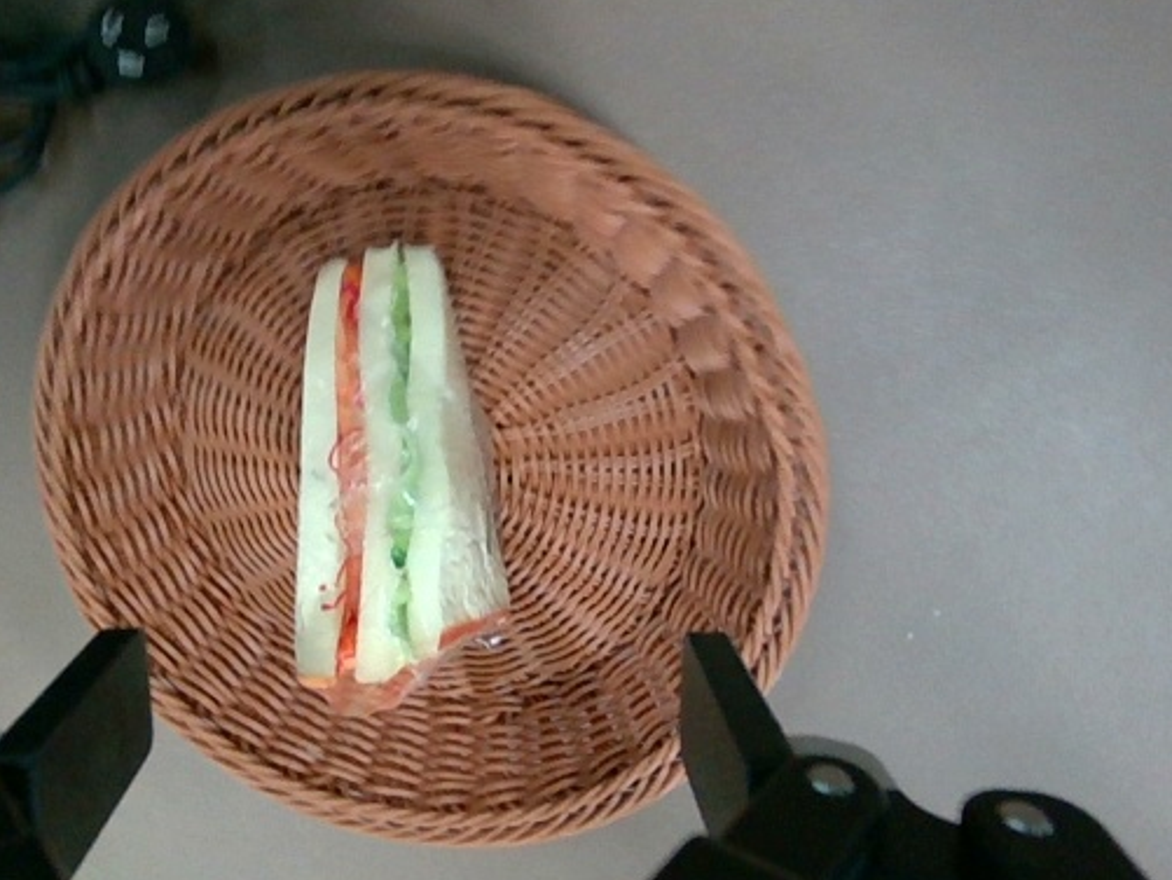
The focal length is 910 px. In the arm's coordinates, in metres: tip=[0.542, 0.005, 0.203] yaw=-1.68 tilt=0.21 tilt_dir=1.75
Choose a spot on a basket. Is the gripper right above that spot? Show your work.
Basket: pixel (642, 389)
Spot straight below the gripper: (553, 381)
Error right in the picture: about 0.033 m
Error up in the picture: about -0.002 m
Picture right, in the arm's axes = (cos(yaw), sin(yaw)) = (cos(-1.68), sin(-1.68)) = (-0.109, -0.994)
Picture up, in the arm's axes = (-sin(yaw), cos(yaw)) = (0.994, -0.109)
Move = error right * picture right + error up * picture up = 0.033 * (-0.109, -0.994) + (-0.002) * (0.994, -0.109) = (-0.006, -0.033) m
New position = tip + move = (0.542, 0.005) + (-0.006, -0.033) = (0.536, -0.028) m
Length of the move = sqrt((-0.006)^2 + (-0.033)^2) = 0.034 m
Lined up (within 0.02 m)? 0.034 >= 0.02, so no
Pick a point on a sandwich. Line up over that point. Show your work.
Sandwich: pixel (398, 551)
Spot straight below the gripper: (553, 381)
Error right in the picture: about -0.035 m
Error up in the picture: about -0.030 m
Picture right, in the arm's axes = (cos(yaw), sin(yaw)) = (cos(-1.68), sin(-1.68)) = (-0.109, -0.994)
Picture up, in the arm's axes = (-sin(yaw), cos(yaw)) = (0.994, -0.109)
Move = error right * picture right + error up * picture up = -0.035 * (-0.109, -0.994) + (-0.030) * (0.994, -0.109) = (-0.026, 0.038) m
New position = tip + move = (0.542, 0.005) + (-0.026, 0.038) = (0.516, 0.043) m
Length of the move = sqrt((-0.026)^2 + 0.038^2) = 0.046 m
Lined up before moving (within 0.02 m)? 0.046 >= 0.02, so no
